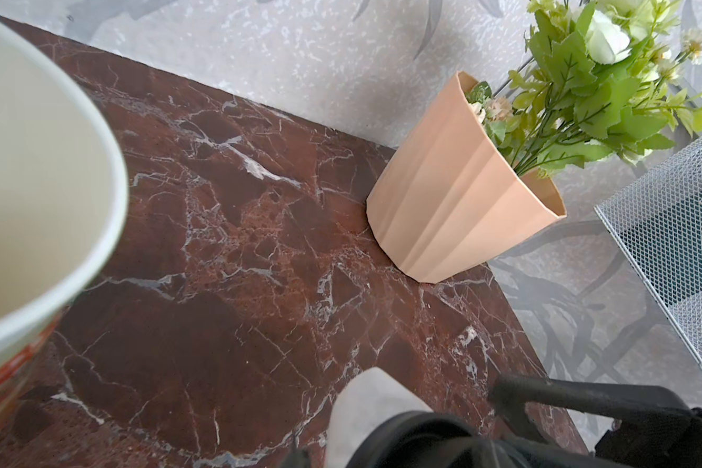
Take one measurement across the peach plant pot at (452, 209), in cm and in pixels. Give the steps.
Actual size ≈ 16.6 cm
Edge pixels: (407, 136), (497, 255)
Size in the image = √((497 - 407)² + (255 - 136)²) = 149 px
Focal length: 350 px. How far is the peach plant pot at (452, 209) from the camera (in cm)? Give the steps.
Depth = focal length × actual size / size in the image = 350 × 16.6 / 149 = 39.0 cm
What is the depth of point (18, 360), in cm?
8.4
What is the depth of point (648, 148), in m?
0.329
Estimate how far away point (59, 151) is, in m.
0.094
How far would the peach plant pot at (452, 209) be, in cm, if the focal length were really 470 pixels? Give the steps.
Depth = focal length × actual size / size in the image = 470 × 16.6 / 149 = 52.4 cm
